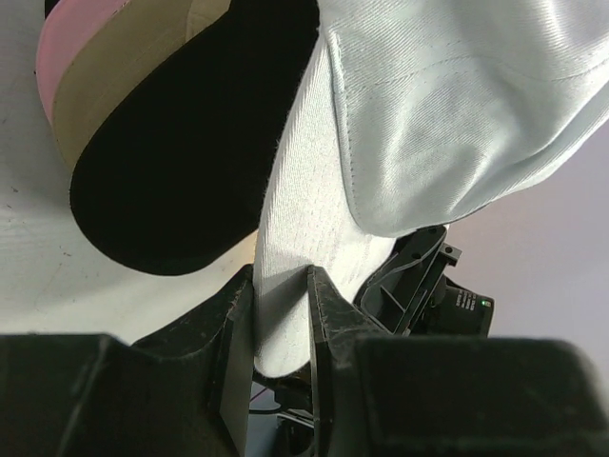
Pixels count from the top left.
* **the point at (159, 107) depth (from camera) (centimetres):** 15
* **the point at (106, 48) depth (from camera) (centimetres):** 16
* **the point at (374, 129) depth (from camera) (centimetres):** 12
* **the point at (364, 365) depth (from camera) (centimetres):** 4
* **the point at (171, 149) depth (from camera) (centimetres):** 15
* **the point at (131, 34) depth (from camera) (centimetres):** 15
* **the point at (176, 62) distance from viewpoint (centimetres):** 14
* **Euclidean distance the point at (131, 34) to the point at (159, 107) (centimetres):** 4
